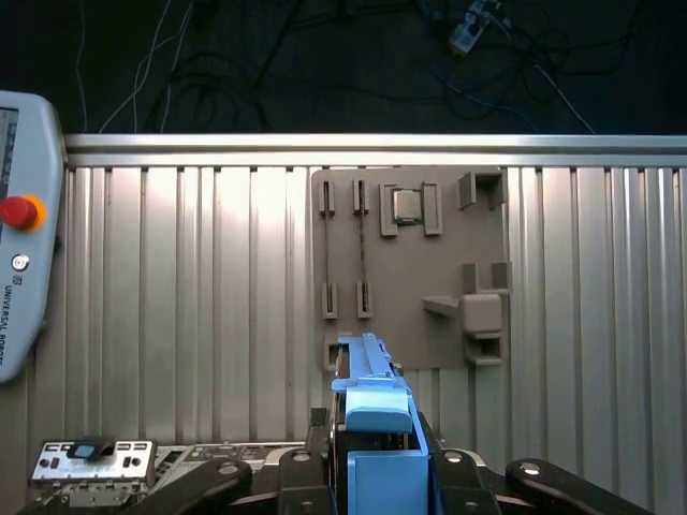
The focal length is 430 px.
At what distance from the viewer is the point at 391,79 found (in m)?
1.29

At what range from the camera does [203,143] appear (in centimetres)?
46.2

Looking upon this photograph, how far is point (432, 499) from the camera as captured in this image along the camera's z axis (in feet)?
0.35

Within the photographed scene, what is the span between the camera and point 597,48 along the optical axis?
1.30 meters

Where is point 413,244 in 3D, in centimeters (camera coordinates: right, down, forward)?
(7.6, -2.1, 45.7)

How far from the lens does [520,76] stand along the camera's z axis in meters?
1.30

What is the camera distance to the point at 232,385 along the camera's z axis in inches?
17.96

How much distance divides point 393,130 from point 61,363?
1.08 meters

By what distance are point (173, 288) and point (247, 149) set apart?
171 mm

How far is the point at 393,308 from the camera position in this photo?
0.46m

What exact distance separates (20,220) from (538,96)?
53.72 inches

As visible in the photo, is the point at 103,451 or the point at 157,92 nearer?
the point at 103,451

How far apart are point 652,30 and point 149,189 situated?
158.3 cm

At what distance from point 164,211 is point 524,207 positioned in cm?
39.7

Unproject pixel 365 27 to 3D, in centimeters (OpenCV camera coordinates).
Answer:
(6.7, -72.3, 129.1)

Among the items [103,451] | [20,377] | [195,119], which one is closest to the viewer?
[103,451]

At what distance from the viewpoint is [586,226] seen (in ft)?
1.55

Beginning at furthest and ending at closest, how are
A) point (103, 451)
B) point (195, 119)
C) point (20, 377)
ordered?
1. point (195, 119)
2. point (20, 377)
3. point (103, 451)

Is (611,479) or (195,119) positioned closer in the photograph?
(611,479)

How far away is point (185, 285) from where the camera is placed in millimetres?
460

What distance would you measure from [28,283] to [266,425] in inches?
11.08

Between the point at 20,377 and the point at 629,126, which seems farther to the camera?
the point at 629,126

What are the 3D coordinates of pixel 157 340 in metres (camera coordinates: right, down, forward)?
(-0.201, 0.084, 0.457)
